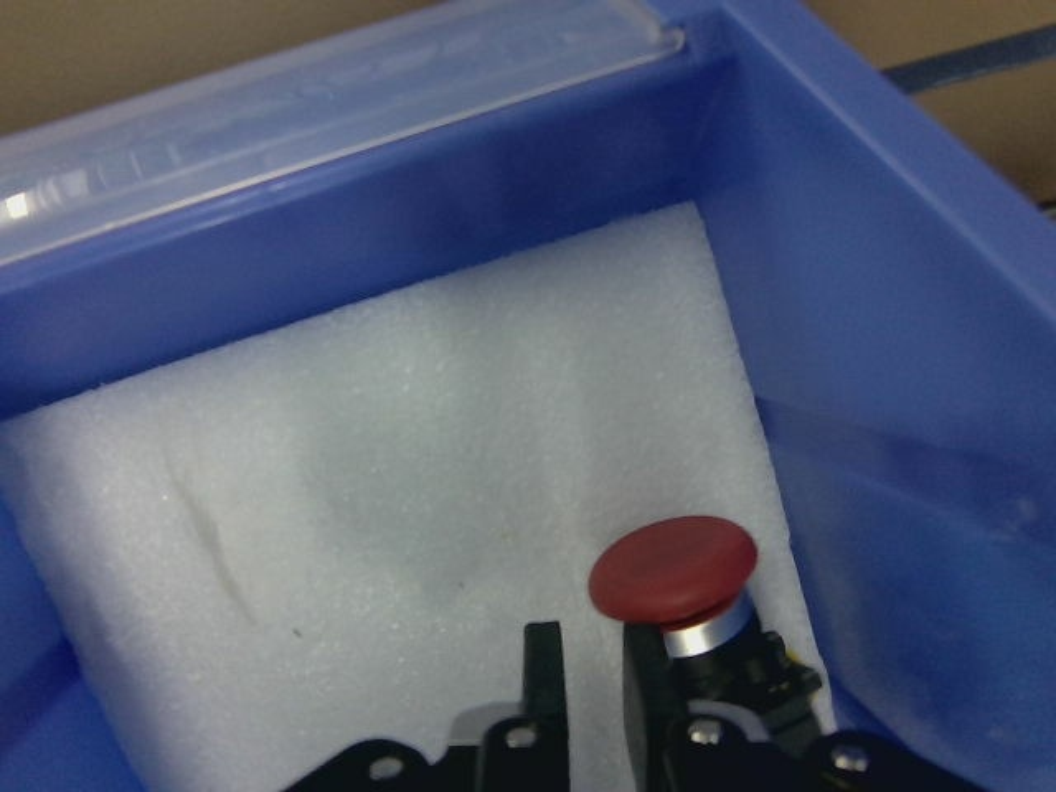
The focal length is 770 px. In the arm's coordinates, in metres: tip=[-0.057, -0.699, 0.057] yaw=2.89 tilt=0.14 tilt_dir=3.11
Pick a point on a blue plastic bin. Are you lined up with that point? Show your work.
Blue plastic bin: pixel (888, 276)
Where the gripper would land: (565, 618)
Gap right in the image ≈ 0.041 m
Gap up in the image ≈ 0.079 m
Image right, in the arm's axes = (cos(yaw), sin(yaw)) = (cos(2.89), sin(2.89)) = (-0.969, 0.249)
Image up, in the arm's axes = (-sin(yaw), cos(yaw)) = (-0.249, -0.969)
Move = gap right × image right + gap up × image up = 0.041 × (-0.969, 0.249) + 0.079 × (-0.249, -0.969) = (-0.059, -0.066) m
New position = tip + move = (-0.057, -0.699) + (-0.059, -0.066) = (-0.116, -0.765) m
Length of the move = √((-0.059)² + (-0.066)²) = 0.089 m
Lined up (within 0.02 m)? 0.089 ≥ 0.02, so no
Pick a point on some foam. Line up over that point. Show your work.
Foam: pixel (299, 532)
Where the gripper would land: (565, 618)
Gap right in the image ≈ -0.063 m
Gap up in the image ≈ 0.025 m
Image right, in the arm's axes = (cos(yaw), sin(yaw)) = (cos(2.89), sin(2.89)) = (-0.969, 0.249)
Image up, in the arm's axes = (-sin(yaw), cos(yaw)) = (-0.249, -0.969)
Move = gap right × image right + gap up × image up = -0.063 × (-0.969, 0.249) + 0.025 × (-0.249, -0.969) = (0.055, -0.040) m
New position = tip + move = (-0.057, -0.699) + (0.055, -0.040) = (-0.002, -0.739) m
Length of the move = √(0.055² + (-0.040)²) = 0.068 m
Lined up before moving (within 0.02 m)? 0.068 ≥ 0.02, so no
